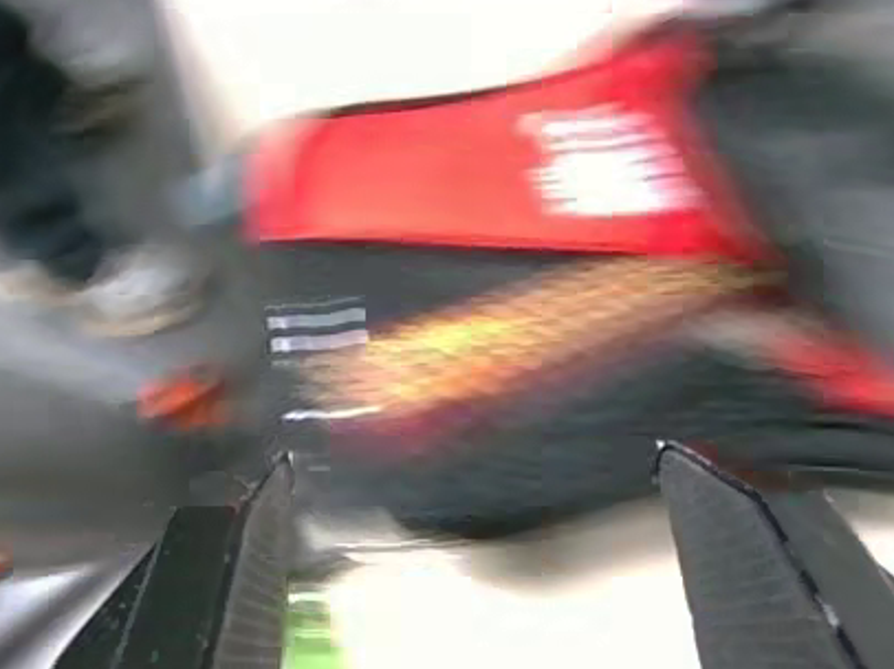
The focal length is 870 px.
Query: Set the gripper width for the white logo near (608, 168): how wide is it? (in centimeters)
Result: approx. 3.6cm
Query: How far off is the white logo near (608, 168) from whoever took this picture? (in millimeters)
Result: approx. 209mm
